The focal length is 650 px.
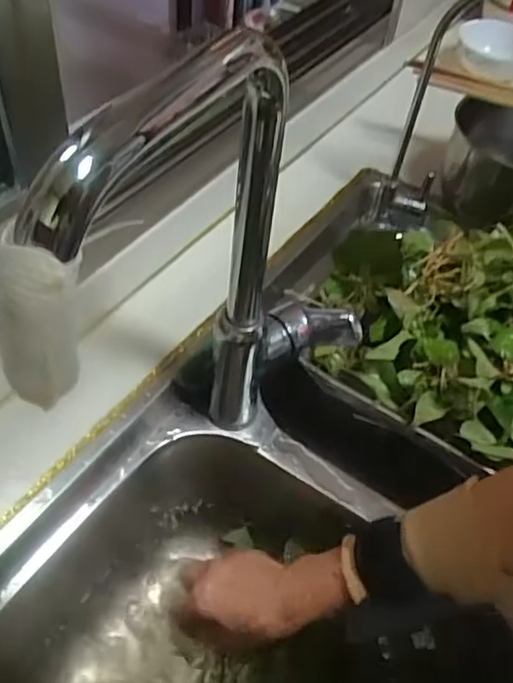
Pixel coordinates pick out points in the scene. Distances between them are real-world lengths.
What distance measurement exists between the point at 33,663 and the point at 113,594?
0.086m

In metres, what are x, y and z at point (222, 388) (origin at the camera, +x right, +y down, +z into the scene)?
(-0.030, 0.042, 0.575)

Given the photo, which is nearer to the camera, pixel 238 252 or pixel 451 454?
pixel 238 252

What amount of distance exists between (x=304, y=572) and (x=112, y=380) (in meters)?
0.235

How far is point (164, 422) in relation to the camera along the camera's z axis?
22.26 inches

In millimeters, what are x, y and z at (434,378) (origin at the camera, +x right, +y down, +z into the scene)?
(160, 34, 588)

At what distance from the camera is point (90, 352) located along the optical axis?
1.900 feet

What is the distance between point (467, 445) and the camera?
54.8cm

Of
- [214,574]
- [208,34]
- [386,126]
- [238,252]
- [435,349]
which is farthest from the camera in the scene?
[386,126]

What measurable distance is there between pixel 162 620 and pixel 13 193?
1.228 feet

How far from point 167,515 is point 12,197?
0.328 m

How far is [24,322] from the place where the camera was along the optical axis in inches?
9.13

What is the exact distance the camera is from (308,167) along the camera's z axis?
0.800m

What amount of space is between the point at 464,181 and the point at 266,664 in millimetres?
534

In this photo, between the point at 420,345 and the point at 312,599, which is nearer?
the point at 312,599

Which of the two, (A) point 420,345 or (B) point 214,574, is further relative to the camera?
(A) point 420,345

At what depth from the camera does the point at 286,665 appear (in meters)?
0.547

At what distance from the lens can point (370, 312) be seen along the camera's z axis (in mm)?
634

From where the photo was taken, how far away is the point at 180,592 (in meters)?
0.562

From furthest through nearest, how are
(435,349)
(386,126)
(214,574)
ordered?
(386,126), (435,349), (214,574)

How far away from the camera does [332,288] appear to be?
2.265 feet

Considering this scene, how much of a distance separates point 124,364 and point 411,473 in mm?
382

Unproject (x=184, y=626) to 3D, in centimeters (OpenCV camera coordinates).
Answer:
(-6.3, 24.8, 55.7)
